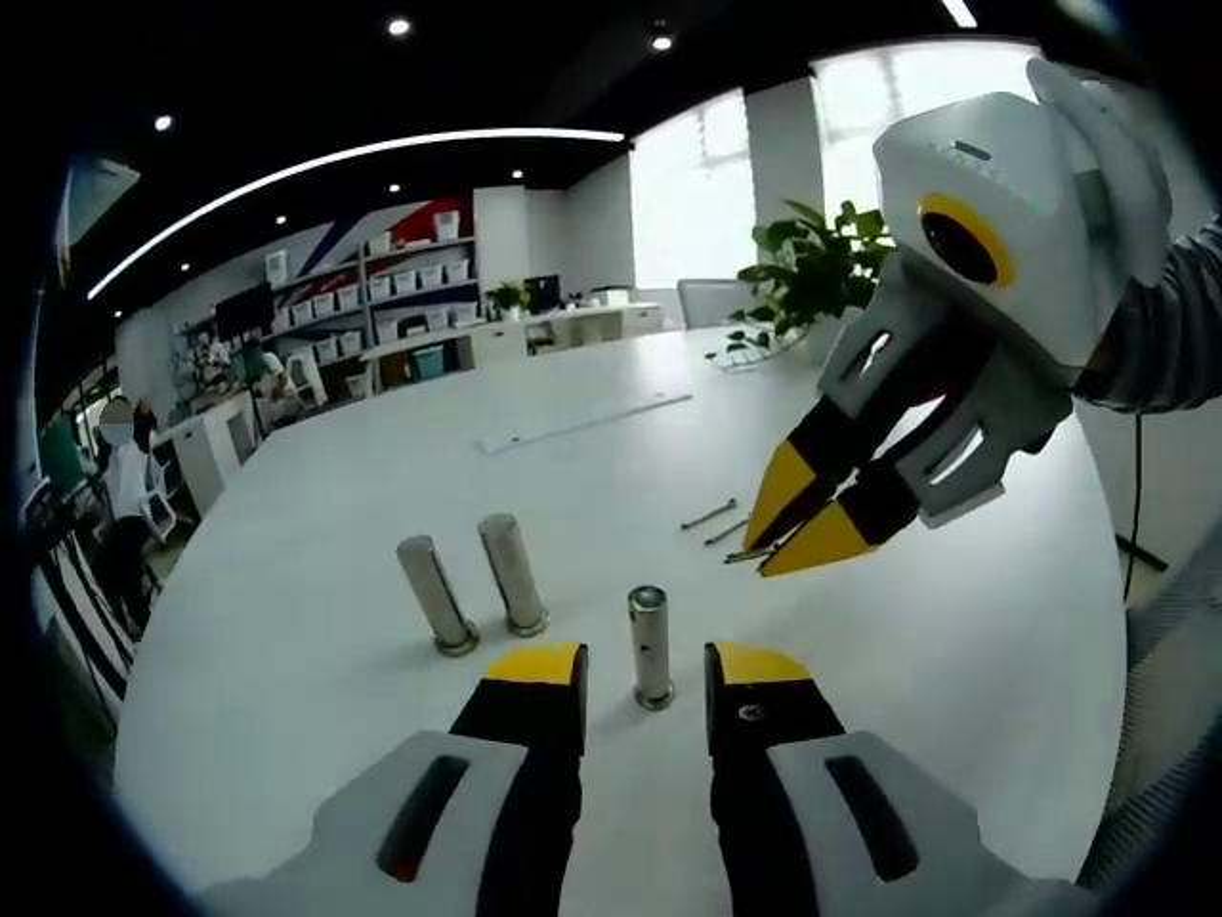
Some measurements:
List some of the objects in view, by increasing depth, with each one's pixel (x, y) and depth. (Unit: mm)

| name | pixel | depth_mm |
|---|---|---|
| silver metal cylinder | [648, 606] | 130 |
| silver metal cylinder | [453, 635] | 177 |
| silver metal cylinder | [527, 616] | 192 |
| green potted plant | [810, 270] | 671 |
| gray office chair | [703, 302] | 1620 |
| white cabinet | [640, 321] | 3321 |
| computer monitor | [545, 295] | 3563 |
| white storage bin | [348, 297] | 3735 |
| white storage bin | [327, 350] | 3773 |
| white storage bin | [379, 287] | 3895 |
| white storage bin | [447, 226] | 4161 |
| white storage bin | [428, 277] | 4218 |

